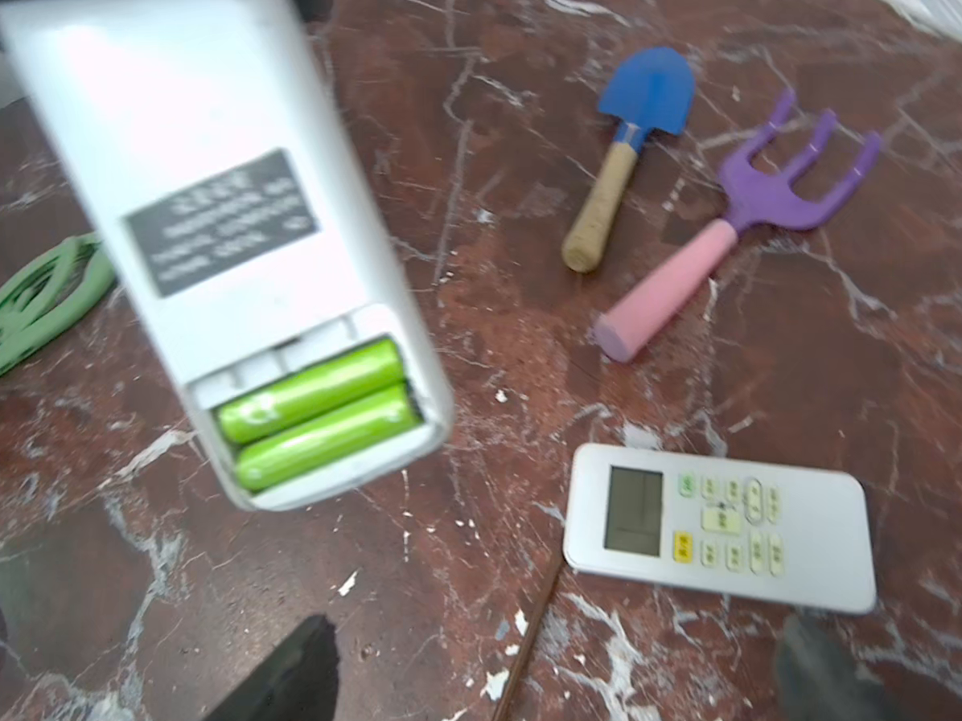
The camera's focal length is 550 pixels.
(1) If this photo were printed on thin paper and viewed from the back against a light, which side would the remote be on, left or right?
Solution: Left
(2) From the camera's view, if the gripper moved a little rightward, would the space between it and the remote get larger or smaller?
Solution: Smaller
